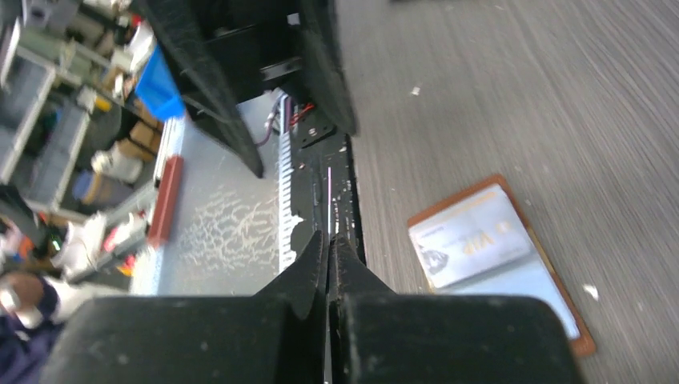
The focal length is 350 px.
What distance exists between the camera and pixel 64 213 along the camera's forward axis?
3.26 m

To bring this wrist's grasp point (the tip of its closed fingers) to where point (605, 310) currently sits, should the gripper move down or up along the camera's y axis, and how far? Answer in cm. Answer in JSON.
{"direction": "down", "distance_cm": 6.2}

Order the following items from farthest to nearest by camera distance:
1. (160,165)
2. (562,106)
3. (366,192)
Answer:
(160,165) → (366,192) → (562,106)

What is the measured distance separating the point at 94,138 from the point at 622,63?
8.407ft

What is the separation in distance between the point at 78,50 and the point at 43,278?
12.011 feet

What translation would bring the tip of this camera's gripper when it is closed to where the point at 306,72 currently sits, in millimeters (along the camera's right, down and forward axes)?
(-18, -106, 95)

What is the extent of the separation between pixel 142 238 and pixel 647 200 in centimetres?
81.3

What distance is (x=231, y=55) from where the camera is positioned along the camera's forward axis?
0.736 feet

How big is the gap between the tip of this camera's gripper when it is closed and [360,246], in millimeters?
255

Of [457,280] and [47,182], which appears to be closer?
[457,280]

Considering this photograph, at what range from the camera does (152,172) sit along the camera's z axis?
3.35m

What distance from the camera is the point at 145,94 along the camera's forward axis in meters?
0.82

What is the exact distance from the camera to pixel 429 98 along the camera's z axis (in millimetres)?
407

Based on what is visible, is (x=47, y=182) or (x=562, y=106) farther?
(x=47, y=182)

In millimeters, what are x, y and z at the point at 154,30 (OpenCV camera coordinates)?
(-95, -88, 181)

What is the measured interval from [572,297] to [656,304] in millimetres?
46

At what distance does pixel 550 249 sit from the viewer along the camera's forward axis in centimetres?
27.6

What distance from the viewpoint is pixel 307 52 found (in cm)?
22.9

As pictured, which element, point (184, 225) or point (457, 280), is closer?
point (457, 280)

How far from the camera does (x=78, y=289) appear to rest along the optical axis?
97.2 centimetres

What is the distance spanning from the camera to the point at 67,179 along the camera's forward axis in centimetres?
330.5

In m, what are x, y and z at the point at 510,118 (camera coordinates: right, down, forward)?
(0.171, -0.076, 0.336)

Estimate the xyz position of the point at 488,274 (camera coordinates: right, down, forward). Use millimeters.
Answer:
(128, 65, 287)

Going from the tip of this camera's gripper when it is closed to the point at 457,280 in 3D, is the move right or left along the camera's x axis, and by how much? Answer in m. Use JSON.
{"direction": "right", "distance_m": 0.109}

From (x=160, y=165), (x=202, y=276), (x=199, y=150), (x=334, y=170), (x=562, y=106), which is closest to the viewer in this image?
(x=562, y=106)

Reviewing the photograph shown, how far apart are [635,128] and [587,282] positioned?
0.418 ft

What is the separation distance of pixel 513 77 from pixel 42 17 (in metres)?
0.93
